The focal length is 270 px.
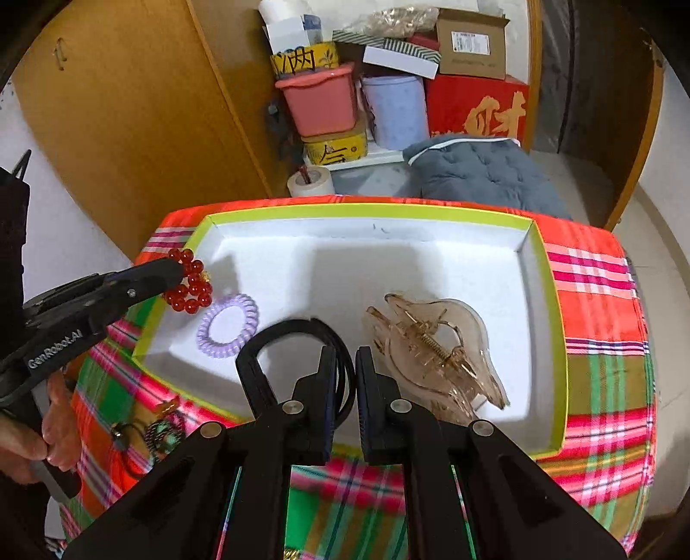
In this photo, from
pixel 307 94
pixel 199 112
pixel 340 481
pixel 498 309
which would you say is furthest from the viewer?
pixel 307 94

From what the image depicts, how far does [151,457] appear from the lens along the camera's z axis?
138mm

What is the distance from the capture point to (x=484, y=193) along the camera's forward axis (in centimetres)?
49.3

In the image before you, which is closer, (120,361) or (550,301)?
(550,301)

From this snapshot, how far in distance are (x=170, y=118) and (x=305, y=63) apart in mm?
392

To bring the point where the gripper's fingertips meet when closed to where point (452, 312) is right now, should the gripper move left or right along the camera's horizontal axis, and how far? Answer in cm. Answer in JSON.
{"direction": "right", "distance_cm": 4.9}

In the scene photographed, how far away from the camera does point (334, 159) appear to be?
76.2cm

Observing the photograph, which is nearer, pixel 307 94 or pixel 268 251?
pixel 268 251

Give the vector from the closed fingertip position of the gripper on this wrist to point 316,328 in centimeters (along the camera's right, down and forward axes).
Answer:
(-1.7, -1.2, 3.3)

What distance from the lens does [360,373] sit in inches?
3.96

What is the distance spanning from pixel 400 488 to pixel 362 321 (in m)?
0.107

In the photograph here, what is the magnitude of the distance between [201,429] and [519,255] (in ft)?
0.714

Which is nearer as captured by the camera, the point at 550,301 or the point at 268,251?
the point at 550,301

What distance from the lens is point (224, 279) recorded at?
8.51 inches

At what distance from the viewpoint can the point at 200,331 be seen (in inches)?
7.41

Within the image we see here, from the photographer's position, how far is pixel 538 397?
113 mm

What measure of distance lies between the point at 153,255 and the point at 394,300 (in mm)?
309

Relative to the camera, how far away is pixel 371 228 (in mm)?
197

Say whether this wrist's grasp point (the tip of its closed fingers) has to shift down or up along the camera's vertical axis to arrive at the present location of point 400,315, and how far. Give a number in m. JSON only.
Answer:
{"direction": "up", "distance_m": 0.024}

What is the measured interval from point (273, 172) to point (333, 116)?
0.253 m

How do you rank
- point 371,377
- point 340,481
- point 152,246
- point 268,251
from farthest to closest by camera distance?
point 152,246, point 268,251, point 340,481, point 371,377

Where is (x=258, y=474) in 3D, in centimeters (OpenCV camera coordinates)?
(-2.1, 4.5, 5.1)

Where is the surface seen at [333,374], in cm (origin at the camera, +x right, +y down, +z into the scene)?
(-0.4, 3.3, 9.9)

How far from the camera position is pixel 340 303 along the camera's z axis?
18.1 centimetres

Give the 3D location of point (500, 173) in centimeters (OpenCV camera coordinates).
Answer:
(39.0, -28.7, 52.8)

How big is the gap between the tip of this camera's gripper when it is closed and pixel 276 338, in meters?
0.059

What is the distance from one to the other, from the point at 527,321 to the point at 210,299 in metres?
0.220
